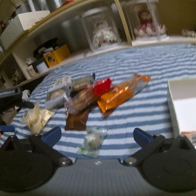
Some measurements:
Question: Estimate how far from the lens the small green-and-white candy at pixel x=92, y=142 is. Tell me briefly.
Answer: 17.9 cm from the camera.

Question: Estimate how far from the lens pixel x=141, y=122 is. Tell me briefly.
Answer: 19.5 cm from the camera.

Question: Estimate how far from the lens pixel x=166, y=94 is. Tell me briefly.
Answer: 21.8 cm from the camera.

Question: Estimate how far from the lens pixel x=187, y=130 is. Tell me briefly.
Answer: 14.4 cm from the camera.

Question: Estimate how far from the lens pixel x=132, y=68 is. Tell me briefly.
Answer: 32.3 cm from the camera.

